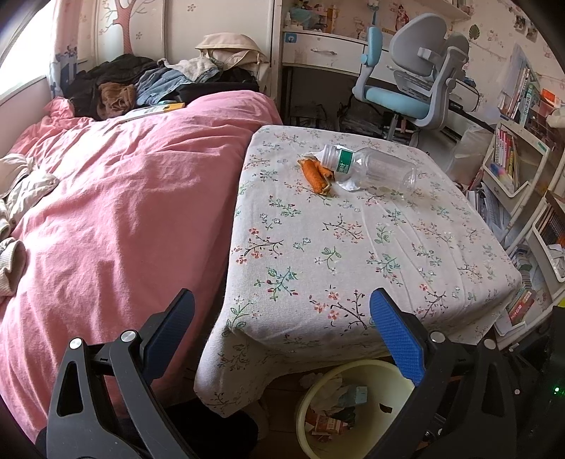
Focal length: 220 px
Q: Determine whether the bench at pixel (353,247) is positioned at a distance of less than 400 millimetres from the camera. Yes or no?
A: yes
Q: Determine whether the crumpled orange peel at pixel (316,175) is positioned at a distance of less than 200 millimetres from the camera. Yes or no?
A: no
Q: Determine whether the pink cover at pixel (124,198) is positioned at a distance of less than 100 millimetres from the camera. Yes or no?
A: no
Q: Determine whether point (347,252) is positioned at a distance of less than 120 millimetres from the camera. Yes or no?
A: no
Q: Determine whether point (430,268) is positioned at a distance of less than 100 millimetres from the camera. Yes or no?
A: no
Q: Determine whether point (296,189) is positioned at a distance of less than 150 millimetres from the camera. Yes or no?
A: no
